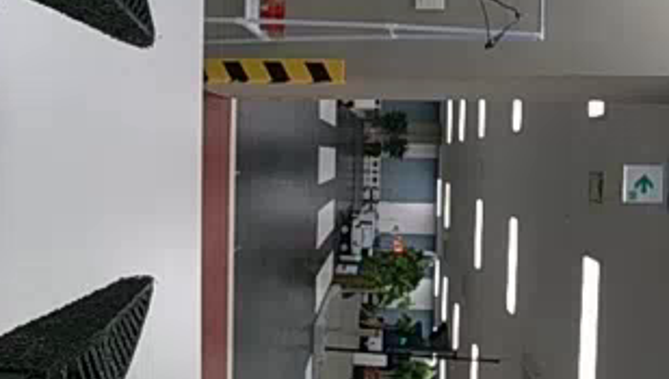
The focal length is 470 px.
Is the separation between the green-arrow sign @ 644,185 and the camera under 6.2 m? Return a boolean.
True
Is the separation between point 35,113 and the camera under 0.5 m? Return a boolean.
True
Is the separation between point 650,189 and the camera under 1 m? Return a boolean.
False
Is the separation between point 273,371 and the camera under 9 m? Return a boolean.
True
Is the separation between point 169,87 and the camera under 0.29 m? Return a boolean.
False
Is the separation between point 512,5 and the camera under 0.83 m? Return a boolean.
False
